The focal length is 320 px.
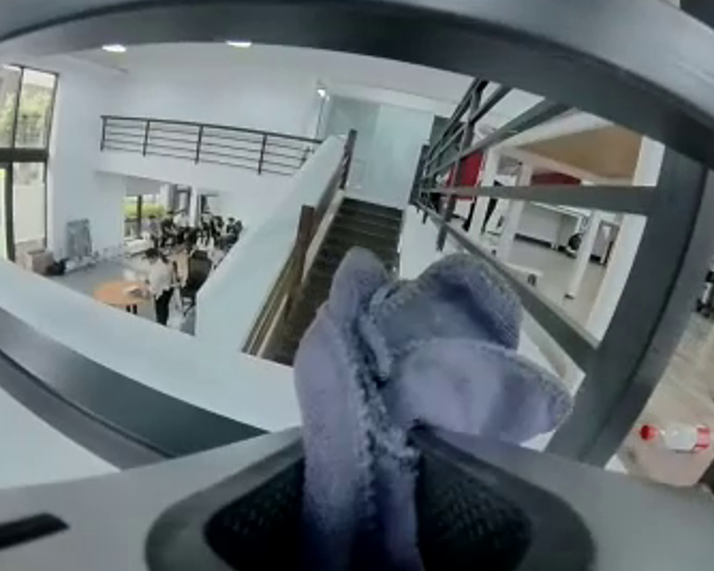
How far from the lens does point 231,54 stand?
5.543m

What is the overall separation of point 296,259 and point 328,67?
13.082ft

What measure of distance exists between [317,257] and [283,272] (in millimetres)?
1133

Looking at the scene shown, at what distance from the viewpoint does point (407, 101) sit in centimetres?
680.6

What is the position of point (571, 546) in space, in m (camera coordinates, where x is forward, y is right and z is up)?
(0.069, 0.061, -0.077)

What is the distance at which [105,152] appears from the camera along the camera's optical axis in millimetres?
6495

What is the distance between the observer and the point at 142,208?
9.205 meters

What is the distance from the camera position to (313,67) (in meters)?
5.474

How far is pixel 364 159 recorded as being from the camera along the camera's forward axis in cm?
744.8

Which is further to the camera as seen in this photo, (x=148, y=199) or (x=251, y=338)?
(x=148, y=199)

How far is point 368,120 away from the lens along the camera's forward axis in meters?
7.244

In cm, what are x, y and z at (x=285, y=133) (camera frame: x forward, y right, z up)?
(628.4, -151.2, 314.8)

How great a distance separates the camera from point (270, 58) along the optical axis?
18.096 ft

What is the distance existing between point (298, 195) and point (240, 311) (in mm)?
1683

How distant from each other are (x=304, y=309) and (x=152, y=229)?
8.116 meters

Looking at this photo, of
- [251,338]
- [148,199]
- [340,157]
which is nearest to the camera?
[251,338]

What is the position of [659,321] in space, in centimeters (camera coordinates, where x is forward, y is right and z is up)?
(22.7, 27.4, -3.6)

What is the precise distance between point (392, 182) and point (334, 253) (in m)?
3.296

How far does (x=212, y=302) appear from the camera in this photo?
2.490m

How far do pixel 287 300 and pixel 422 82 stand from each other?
4.575 metres

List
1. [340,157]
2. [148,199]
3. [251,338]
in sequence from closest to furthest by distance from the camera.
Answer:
[251,338] → [340,157] → [148,199]
